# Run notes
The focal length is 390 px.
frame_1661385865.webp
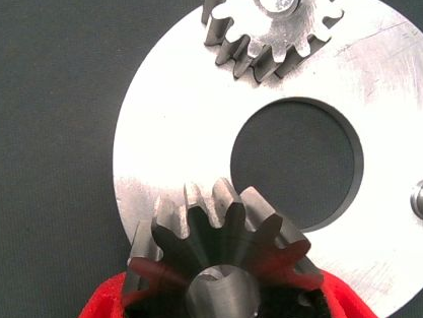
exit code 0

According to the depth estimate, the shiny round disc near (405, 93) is 156 mm from the camera.
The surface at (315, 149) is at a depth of 156 mm.
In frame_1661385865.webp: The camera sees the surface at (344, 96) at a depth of 153 mm.
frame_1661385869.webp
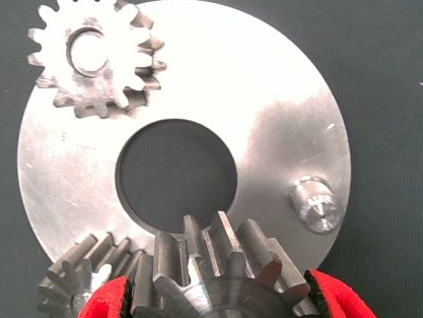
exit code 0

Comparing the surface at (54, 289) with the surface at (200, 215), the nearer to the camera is the surface at (54, 289).
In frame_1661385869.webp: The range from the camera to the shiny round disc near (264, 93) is 156 mm.
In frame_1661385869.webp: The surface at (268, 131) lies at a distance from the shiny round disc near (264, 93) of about 15 mm.
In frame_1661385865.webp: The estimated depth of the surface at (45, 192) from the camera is 142 mm.
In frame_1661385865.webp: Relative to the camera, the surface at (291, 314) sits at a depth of 81 mm.
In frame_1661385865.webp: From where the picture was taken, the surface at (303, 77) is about 151 mm away.
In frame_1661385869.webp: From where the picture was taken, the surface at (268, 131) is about 158 mm away.
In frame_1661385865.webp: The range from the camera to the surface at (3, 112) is 142 mm.
